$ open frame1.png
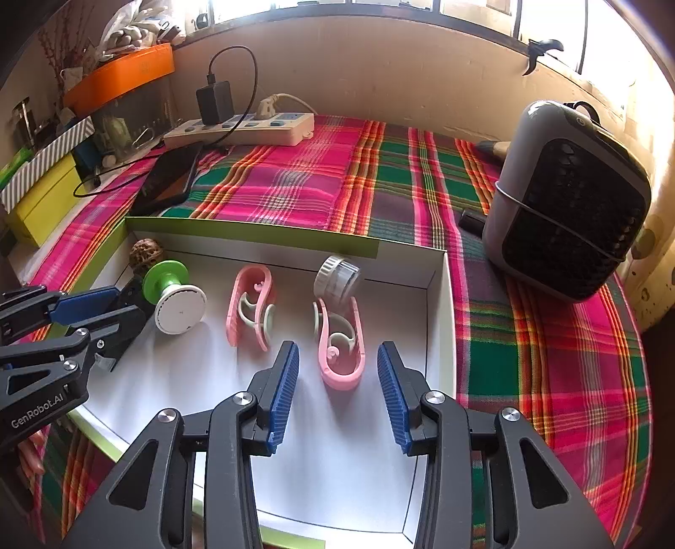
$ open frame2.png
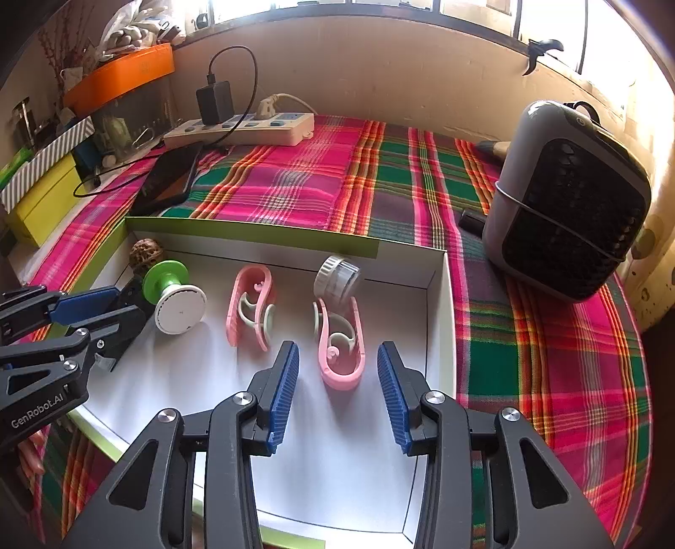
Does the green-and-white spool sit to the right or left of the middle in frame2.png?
Left
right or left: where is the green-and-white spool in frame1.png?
Left
